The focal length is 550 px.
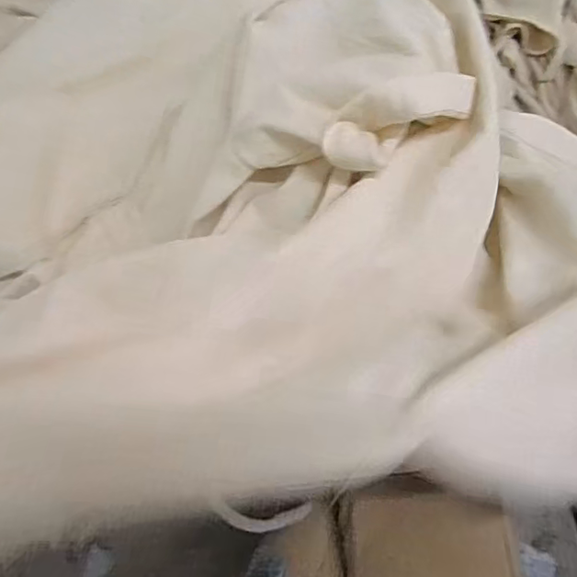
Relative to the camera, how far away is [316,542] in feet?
1.714

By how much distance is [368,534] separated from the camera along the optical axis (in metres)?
0.485

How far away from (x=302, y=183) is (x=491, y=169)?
0.410 ft

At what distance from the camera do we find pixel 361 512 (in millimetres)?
490

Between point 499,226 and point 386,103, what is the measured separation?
0.116 m

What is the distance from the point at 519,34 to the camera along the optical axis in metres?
0.453

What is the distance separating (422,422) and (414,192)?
0.189m

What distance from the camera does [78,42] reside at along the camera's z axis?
439 millimetres

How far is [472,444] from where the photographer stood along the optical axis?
180mm

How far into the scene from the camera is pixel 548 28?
43.4 centimetres

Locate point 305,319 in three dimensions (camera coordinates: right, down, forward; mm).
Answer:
(11, 14, 306)

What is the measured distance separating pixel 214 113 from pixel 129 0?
15.9 centimetres

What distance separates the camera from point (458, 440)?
180 mm

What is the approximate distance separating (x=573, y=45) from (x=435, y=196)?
0.251m

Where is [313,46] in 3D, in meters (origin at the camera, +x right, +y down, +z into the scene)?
(0.019, -0.174, 0.368)

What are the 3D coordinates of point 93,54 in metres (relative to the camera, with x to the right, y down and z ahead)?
(-0.157, -0.193, 0.436)

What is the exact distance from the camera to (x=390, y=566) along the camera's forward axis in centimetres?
47.4
